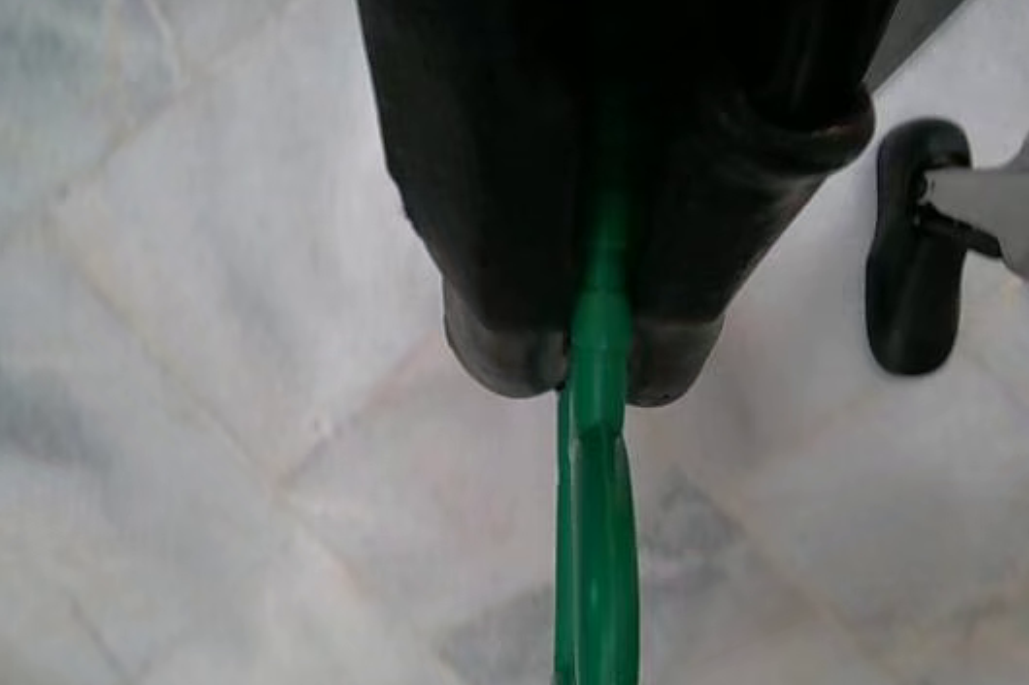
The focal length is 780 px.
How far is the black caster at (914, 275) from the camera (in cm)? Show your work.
Physical span ≈ 18.9 cm
Endpoints: (904, 376), (930, 119)
Span in pixels = sqrt((930 - 904)^2 + (376 - 119)^2) = 258 px
Depth = focal length * physical span / span in pixels = 780 * 18.9 / 258 = 57.1 cm
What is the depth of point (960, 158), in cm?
55.3
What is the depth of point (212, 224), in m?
0.616
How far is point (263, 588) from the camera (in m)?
0.637
